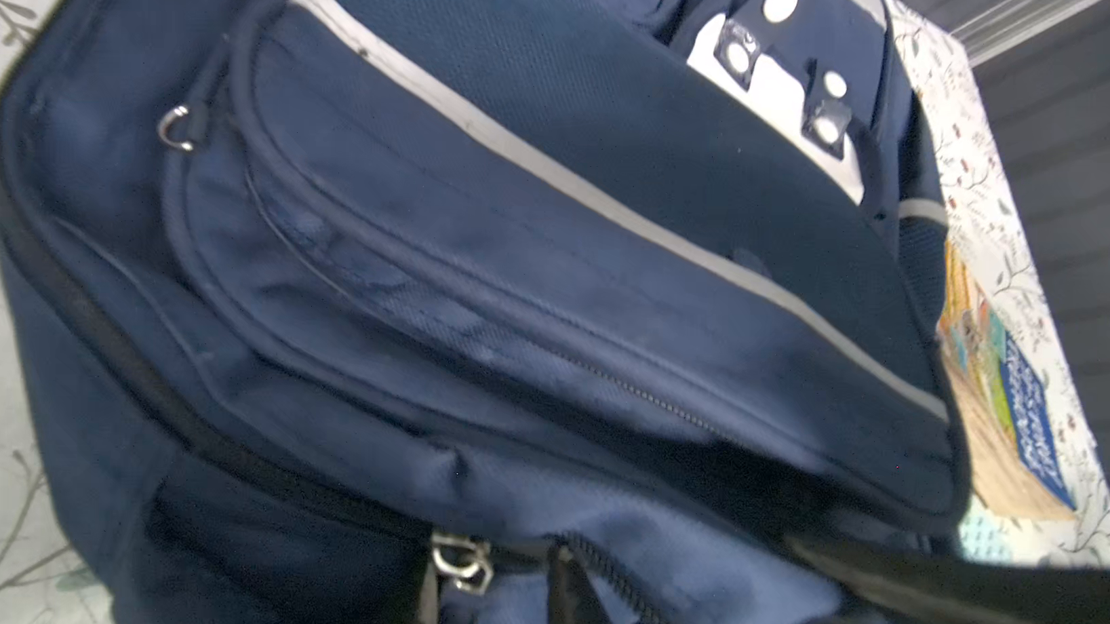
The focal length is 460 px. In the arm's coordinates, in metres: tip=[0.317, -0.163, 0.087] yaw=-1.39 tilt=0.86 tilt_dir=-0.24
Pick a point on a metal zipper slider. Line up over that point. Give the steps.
Metal zipper slider: at (460, 556)
Going straight down, the gripper lands at: (486, 572)
Error right in the image ≈ -0.009 m
Error up in the image ≈ 0.005 m
Image right, in the arm's axes = (cos(yaw), sin(yaw)) = (cos(-1.39), sin(-1.39)) = (0.180, -0.984)
Image up, in the arm's axes = (-sin(yaw), cos(yaw)) = (0.984, 0.180)
Move = error right × image right + error up × image up = -0.009 × (0.180, -0.984) + 0.005 × (0.984, 0.180) = (0.003, 0.010) m
New position = tip + move = (0.317, -0.163) + (0.003, 0.010) = (0.320, -0.153) m
Distance to move = √(0.003² + 0.010²) = 0.010 m
Lined up before moving (within 0.02 m)? 0.010 < 0.02, so yes
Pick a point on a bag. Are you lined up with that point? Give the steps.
Bag: at (500, 273)
Going straight down, the gripper lands at: (486, 572)
Error right in the image ≈ -0.003 m
Error up in the image ≈ 0.056 m
Image right, in the arm's axes = (cos(yaw), sin(yaw)) = (cos(-1.39), sin(-1.39)) = (0.180, -0.984)
Image up, in the arm's axes = (-sin(yaw), cos(yaw)) = (0.984, 0.180)
Move = error right × image right + error up × image up = -0.003 × (0.180, -0.984) + 0.056 × (0.984, 0.180) = (0.055, 0.013) m
New position = tip + move = (0.317, -0.163) + (0.055, 0.013) = (0.372, -0.150) m
Distance to move = √(0.055² + 0.013²) = 0.057 m
Lined up (within 0.02 m)? 0.057 ≥ 0.02, so no
